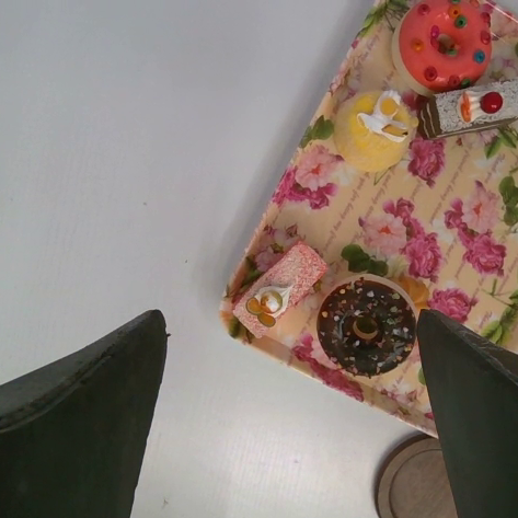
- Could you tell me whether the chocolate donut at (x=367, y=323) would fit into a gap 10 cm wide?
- yes
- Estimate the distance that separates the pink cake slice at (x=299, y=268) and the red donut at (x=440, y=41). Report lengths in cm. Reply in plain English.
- Straight line: 17.9 cm.
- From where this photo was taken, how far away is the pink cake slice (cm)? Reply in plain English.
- The camera is 30.2 cm from the pink cake slice.
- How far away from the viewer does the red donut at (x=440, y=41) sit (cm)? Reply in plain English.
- Roughly 31.2 cm.
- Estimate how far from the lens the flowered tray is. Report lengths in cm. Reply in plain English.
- Around 34.8 cm.
